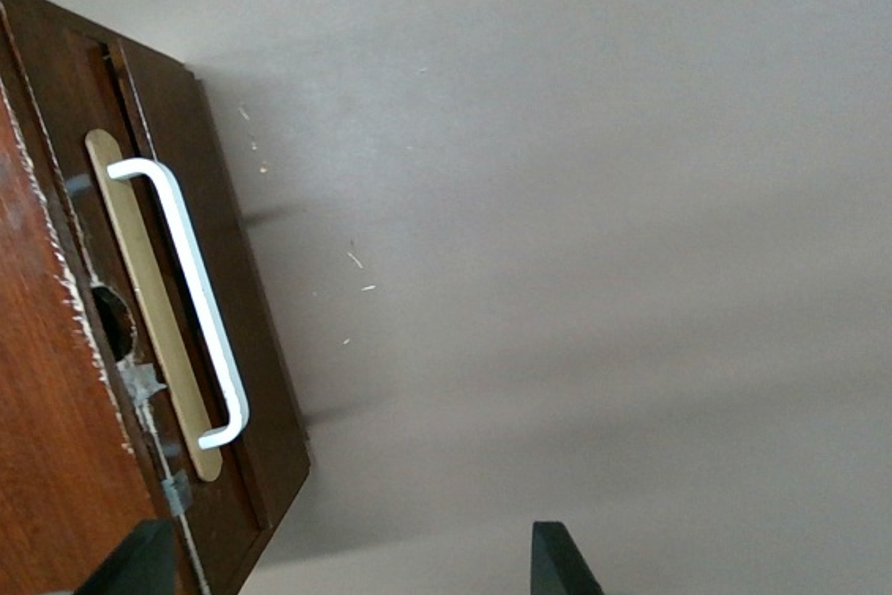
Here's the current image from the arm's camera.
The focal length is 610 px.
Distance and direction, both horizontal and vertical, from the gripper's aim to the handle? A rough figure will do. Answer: Left 133 millimetres, up 119 millimetres
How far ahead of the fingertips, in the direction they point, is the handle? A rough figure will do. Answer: ~170 millimetres
